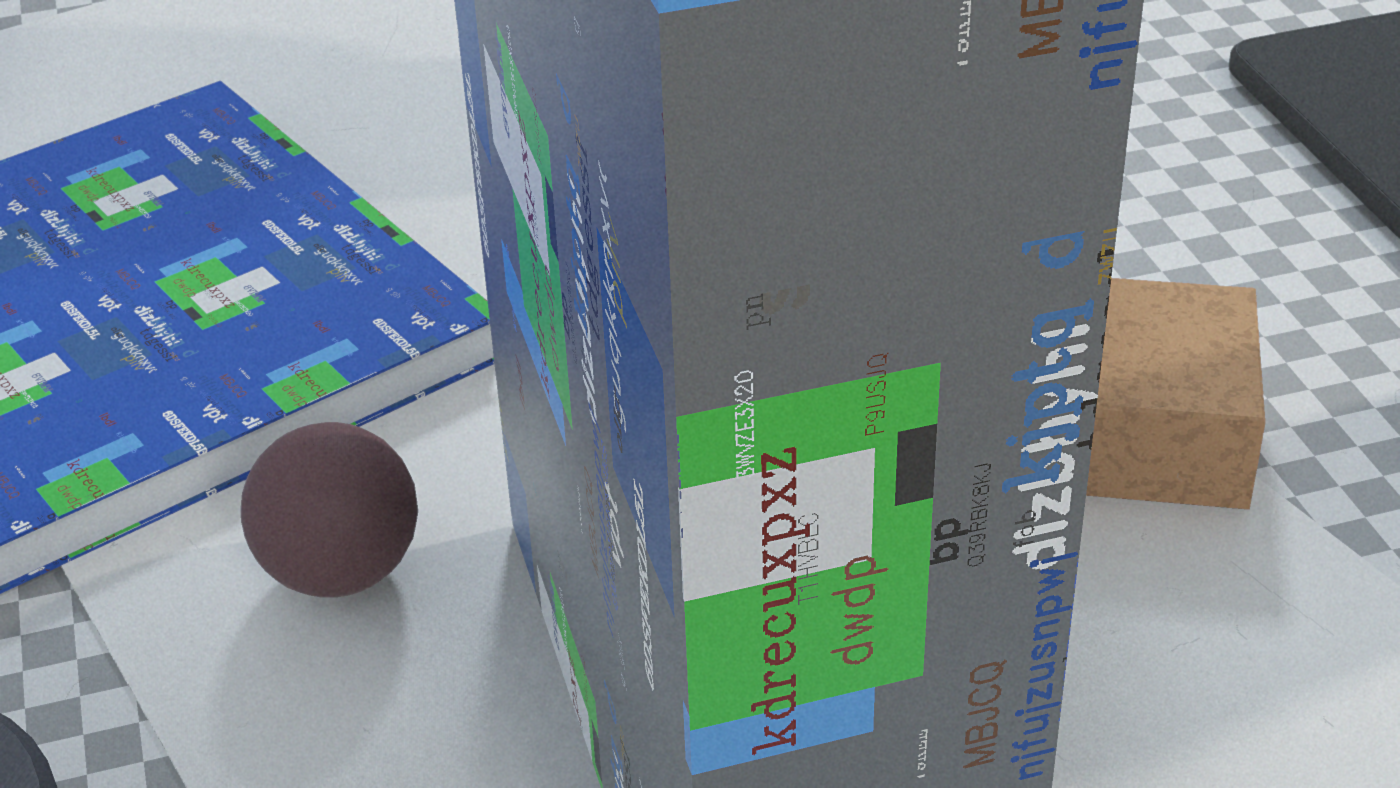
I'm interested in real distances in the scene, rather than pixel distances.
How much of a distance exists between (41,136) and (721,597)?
41.8 centimetres

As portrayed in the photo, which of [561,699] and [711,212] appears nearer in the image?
[711,212]

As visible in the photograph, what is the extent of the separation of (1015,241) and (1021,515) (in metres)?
0.050

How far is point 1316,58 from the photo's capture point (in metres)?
0.650

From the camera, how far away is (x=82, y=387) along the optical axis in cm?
52.4

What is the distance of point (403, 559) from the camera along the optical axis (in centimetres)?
49.2

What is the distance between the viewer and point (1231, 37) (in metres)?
0.678

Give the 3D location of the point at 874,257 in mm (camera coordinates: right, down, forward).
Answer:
(23, -18, 271)

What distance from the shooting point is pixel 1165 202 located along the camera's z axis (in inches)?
23.78

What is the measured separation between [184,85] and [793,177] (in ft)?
1.482

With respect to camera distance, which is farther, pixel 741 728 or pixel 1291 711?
pixel 1291 711

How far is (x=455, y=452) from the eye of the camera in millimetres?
522

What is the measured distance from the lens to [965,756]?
13.32 inches

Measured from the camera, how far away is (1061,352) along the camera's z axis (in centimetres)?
29.1

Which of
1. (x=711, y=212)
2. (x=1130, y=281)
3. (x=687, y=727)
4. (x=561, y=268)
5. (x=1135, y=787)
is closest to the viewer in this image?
(x=711, y=212)

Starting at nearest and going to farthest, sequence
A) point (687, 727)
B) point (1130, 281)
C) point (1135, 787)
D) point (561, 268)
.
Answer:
point (687, 727) < point (561, 268) < point (1135, 787) < point (1130, 281)

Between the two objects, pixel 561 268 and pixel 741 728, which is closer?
pixel 741 728

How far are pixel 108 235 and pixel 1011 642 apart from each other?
340mm

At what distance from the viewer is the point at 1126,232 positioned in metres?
0.592

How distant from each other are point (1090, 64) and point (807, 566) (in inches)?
3.31

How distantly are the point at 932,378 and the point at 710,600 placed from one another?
0.151ft

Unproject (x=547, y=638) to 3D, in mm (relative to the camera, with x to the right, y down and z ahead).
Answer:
(-34, 55, 470)

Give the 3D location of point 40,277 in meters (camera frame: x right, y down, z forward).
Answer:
(-0.177, -0.031, 0.562)
